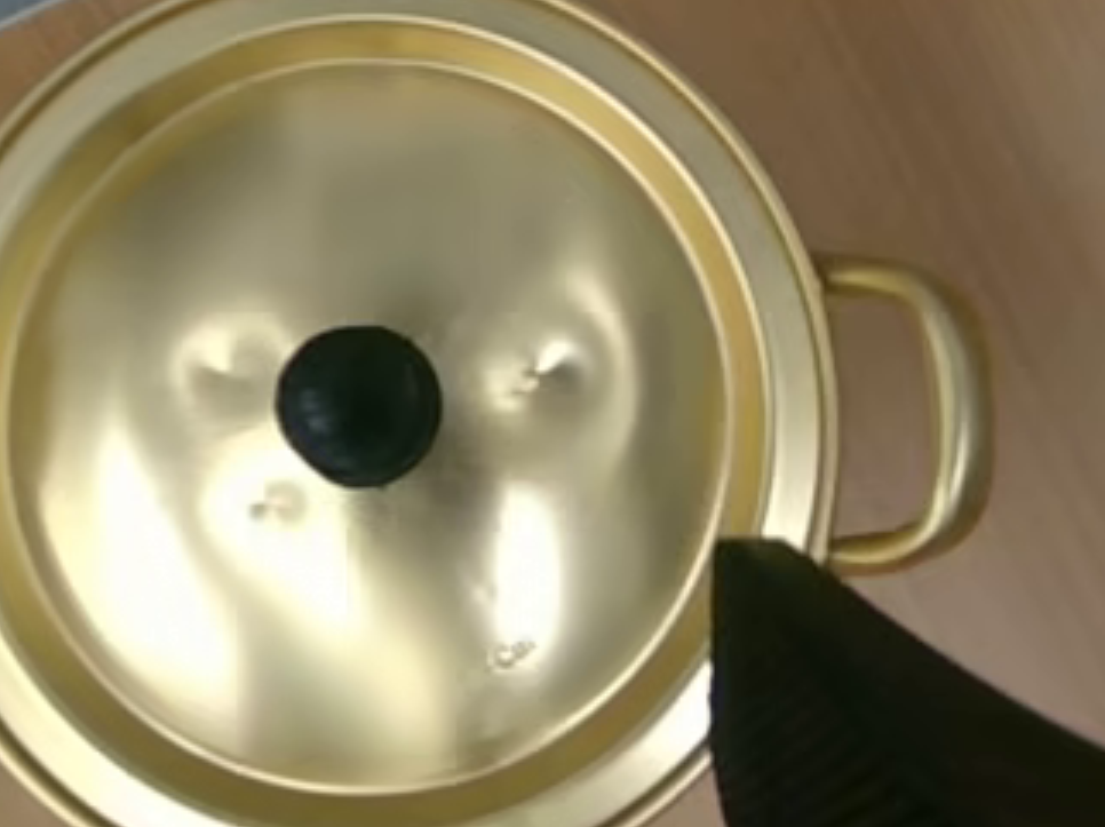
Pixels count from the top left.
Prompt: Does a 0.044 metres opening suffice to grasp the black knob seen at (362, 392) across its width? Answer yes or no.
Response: Yes.

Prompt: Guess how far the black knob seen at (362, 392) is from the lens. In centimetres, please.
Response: 23.3 centimetres.

